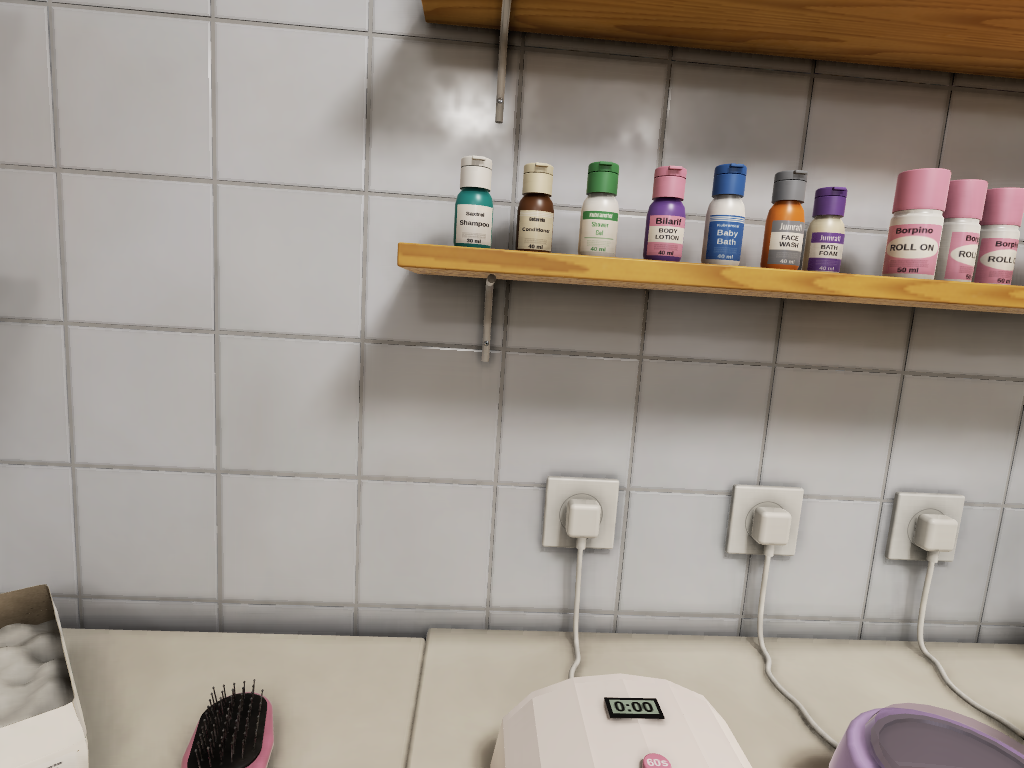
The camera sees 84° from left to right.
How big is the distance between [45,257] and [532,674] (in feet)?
2.195

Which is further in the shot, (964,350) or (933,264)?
(964,350)

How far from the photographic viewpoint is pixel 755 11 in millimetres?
511

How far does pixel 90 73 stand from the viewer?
0.563 m

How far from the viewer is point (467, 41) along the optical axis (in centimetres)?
57.8

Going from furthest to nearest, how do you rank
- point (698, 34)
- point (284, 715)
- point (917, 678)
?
1. point (917, 678)
2. point (698, 34)
3. point (284, 715)

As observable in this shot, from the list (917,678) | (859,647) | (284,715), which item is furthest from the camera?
(859,647)

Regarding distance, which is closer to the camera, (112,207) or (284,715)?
(284,715)

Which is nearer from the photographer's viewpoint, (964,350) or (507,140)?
(507,140)

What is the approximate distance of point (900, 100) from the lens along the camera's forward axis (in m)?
0.610

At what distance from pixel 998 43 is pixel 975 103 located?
3.43 inches

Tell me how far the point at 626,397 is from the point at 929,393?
359 millimetres

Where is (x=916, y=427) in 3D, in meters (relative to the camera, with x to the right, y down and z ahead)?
(0.478, 0.051, 0.667)

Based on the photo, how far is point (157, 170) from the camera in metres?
0.580

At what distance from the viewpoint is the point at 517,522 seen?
657 mm

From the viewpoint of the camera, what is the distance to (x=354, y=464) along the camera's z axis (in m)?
0.637

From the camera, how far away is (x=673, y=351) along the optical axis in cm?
63.7

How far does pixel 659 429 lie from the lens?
650 mm

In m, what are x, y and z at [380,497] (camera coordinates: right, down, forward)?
(-0.150, 0.129, 0.644)

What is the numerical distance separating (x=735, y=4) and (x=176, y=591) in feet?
2.728

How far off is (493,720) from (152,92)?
0.700 m

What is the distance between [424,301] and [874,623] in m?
0.676

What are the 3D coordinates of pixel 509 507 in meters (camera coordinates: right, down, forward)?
(-0.003, 0.143, 0.654)
